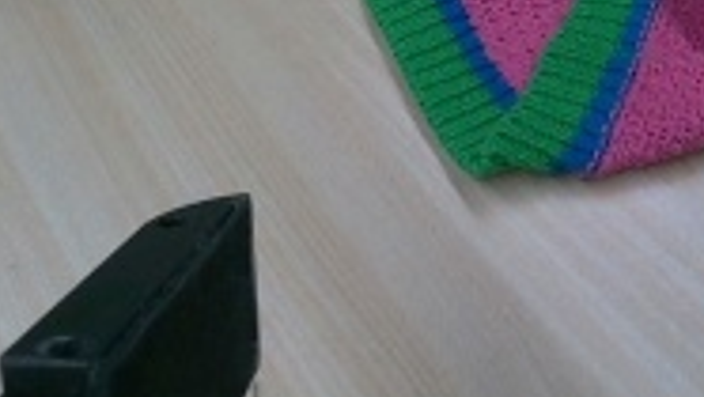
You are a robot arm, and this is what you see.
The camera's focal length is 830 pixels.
From where this photo was taken, how far away is the spot at pixel [47, 39]?
Answer:
Looks like 9.7 inches.
Looking at this photo, what's the depth of the spot at pixel [130, 39]?
Answer:
Around 9.5 inches.
Which has the larger depth value, the spot at pixel [607, 304] or the spot at pixel [88, 190]?
Answer:
The spot at pixel [88, 190] sits farther back.
For this image, determine the depth of the spot at pixel [43, 1].
Answer:
10.0 inches, roughly.
So how far away from us is the spot at pixel [123, 168] in this picture?
Answer:
Around 8.8 inches.
Distance of the spot at pixel [520, 300] from the lens?
Answer:
7.3 inches, roughly.
